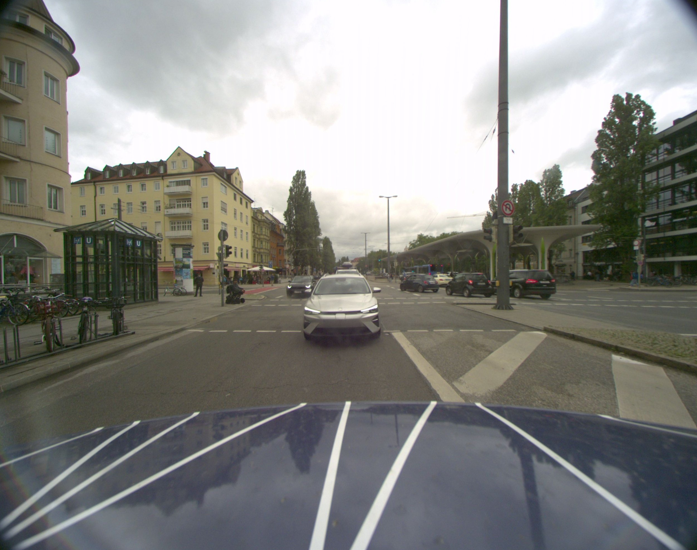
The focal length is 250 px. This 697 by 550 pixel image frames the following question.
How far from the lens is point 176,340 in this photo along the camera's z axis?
675cm

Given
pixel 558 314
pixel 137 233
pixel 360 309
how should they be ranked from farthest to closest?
pixel 137 233 → pixel 558 314 → pixel 360 309

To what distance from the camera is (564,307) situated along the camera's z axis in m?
11.4

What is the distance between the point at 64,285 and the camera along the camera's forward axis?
10.8 metres

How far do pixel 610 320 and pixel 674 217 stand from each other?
49253mm

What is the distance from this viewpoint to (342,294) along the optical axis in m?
8.40

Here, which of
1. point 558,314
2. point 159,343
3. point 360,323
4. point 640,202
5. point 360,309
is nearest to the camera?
point 360,323

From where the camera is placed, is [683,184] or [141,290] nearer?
[141,290]

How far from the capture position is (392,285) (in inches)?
1233

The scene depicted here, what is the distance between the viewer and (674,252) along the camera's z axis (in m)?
35.9

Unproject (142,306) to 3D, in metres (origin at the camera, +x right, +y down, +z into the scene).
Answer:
(-10.05, 1.54, 12.33)

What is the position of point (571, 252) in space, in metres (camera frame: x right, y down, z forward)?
(50.51, -5.05, 57.22)

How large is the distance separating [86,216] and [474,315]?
61.5 m

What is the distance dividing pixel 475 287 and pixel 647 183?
41.3 meters

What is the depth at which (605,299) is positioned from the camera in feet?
49.9

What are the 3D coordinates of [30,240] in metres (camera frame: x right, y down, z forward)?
(-20.13, -2.18, 16.06)

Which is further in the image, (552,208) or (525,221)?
(525,221)

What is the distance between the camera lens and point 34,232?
16094 millimetres

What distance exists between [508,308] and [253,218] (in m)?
55.2

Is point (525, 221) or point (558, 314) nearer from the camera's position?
point (558, 314)

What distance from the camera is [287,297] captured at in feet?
60.7

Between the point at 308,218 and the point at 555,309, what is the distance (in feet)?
212

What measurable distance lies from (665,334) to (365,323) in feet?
25.1
